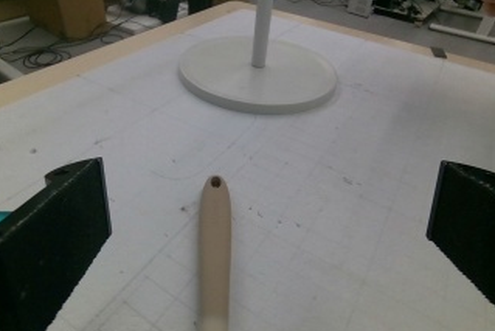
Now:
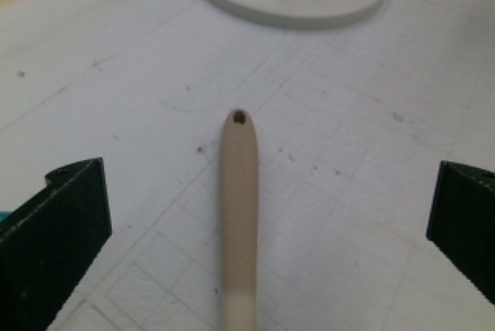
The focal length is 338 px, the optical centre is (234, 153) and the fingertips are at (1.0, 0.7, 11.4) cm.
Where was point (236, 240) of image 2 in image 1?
[212, 277]
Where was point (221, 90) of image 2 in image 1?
[201, 162]
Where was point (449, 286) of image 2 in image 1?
[393, 315]
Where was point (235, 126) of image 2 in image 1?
[212, 189]
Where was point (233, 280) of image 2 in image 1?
[208, 308]
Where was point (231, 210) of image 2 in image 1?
[208, 254]
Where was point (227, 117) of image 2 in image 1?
[205, 182]
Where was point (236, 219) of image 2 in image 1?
[212, 261]
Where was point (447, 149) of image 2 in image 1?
[389, 205]
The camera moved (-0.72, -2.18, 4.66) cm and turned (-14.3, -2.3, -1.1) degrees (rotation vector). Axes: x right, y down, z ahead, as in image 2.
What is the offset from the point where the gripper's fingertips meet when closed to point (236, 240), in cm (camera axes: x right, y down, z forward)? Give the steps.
In image 1: (212, 277)
Lens distortion: small
Without the rotation = (212, 277) rotated by (14.3, 2.3, 1.1) degrees = (225, 187)
Parallax in y = 187 - 240 = -53 px
Pixels from centre = 187 - 153 = 34 px
Depth = (focal length * move down - pixels from centre * move ahead) / parallax = (338 * (-2.18) - 34 * 4.66) / (-53) = (-736.84 - 158.44) / (-53) = -895.28 / (-53) = 16.9 cm
Right of the camera = (x - centre x) * depth / focal length = (236 - 234) * 16.9 / 338 = 0.1 cm
Down from the camera = (y - centre y) * depth / focal length = (240 - 153) * 16.9 / 338 = 4.3 cm
From the fingertips = (right, down, depth) - fingertips = (0.1, 4.3, 16.9) - (1.0, 0.7, 11.4) = (-0.9, 3.6, 5.5) cm
Would the fingertips close on that exact spot? no
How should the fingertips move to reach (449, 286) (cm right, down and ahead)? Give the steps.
In image 1: (393, 315)
Lens distortion: small
Without the rotation = (393, 315) rotated by (14.3, 2.3, 1.1) degrees = (394, 225)
Parallax in y = 225 - 286 = -61 px
Pixels from centre = 225 - 153 = 72 px
Depth = (focal length * move down - pixels from centre * move ahead) / parallax = (338 * (-2.18) - 72 * 4.66) / (-61) = (-736.84 - 335.52) / (-61) = -1072.36 / (-61) = 17.6 cm
Right of the camera = (x - centre x) * depth / focal length = (449 - 234) * 17.6 / 338 = 11.2 cm
Down from the camera = (y - centre y) * depth / focal length = (286 - 153) * 17.6 / 338 = 6.9 cm
From the fingertips = (right, down, depth) - fingertips = (11.2, 6.9, 17.6) - (1.0, 0.7, 11.4) = (10.2, 6.2, 6.2) cm
Would the fingertips close on that exact spot? no
